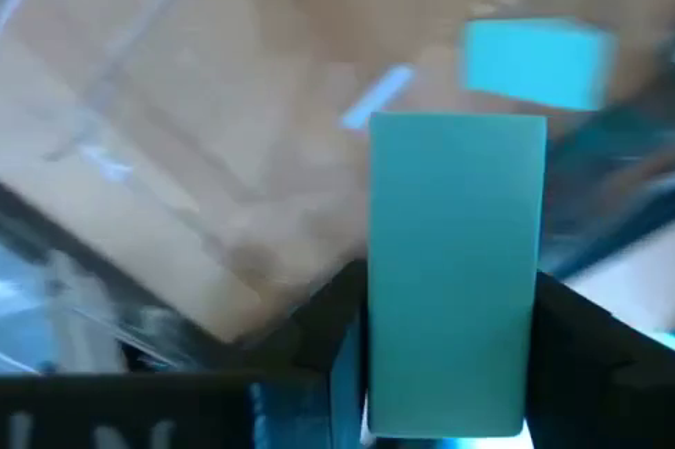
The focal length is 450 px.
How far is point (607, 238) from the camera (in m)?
0.261
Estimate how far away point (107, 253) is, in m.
0.237
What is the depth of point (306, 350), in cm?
6.0
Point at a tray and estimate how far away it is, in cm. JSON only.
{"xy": [534, 64], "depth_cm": 20.2}
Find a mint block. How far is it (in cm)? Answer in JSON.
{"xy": [454, 270], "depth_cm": 7.6}
